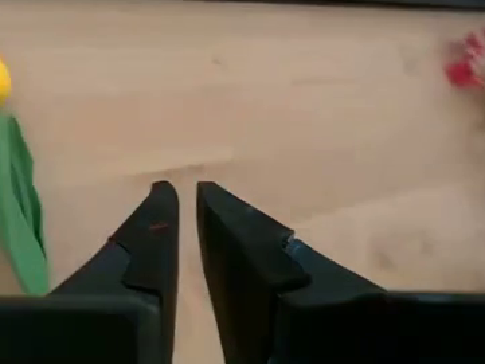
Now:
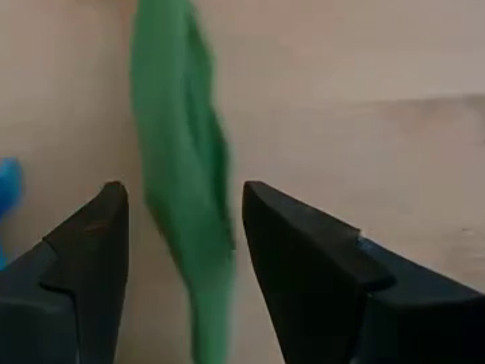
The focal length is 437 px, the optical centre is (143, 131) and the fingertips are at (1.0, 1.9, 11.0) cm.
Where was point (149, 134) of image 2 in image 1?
out of view
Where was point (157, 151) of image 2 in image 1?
[0, 217]
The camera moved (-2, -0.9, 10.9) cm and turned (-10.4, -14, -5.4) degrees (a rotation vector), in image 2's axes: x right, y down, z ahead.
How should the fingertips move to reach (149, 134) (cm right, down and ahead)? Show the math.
In image 1: out of view, so can't triangulate
Depth ≈ 10.9 cm
Right of the camera = (x - centre x) * depth / focal length = (149 - 143) * 10.9 / 437 = 0.1 cm
Down from the camera = (y - centre y) * depth / focal length = (134 - 131) * 10.9 / 437 = 0.1 cm
From the fingertips = (right, down, depth) - fingertips = (0.1, 0.1, 10.9) - (1.0, 1.9, 11.0) = (-0.9, -1.8, -0.1) cm
Between the fingers? maybe
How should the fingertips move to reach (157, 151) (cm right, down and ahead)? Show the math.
In image 1: (0, 217)
Lens distortion: small
Corrected for the turn = (0, 217) rotated by (10.4, 14, 5.4) degrees = (110, 126)
Parallax in x = 110 - 157 = -47 px
Pixels from centre = 110 - 143 = -33 px
Depth = (focal length * move right - pixels from centre * move ahead) / parallax = (437 * (-2) - (-33) * 10.9) / (-47) = (-874 - (-359.7)) / (-47) = -514.3 / (-47) = 10.9 cm
Right of the camera = (x - centre x) * depth / focal length = (157 - 143) * 10.9 / 437 = 0.3 cm
Down from the camera = (y - centre y) * depth / focal length = (151 - 131) * 10.9 / 437 = 0.5 cm
From the fingertips = (right, down, depth) - fingertips = (0.3, 0.5, 10.9) - (1.0, 1.9, 11.0) = (-0.7, -1.4, -0.1) cm
Between the fingers? maybe
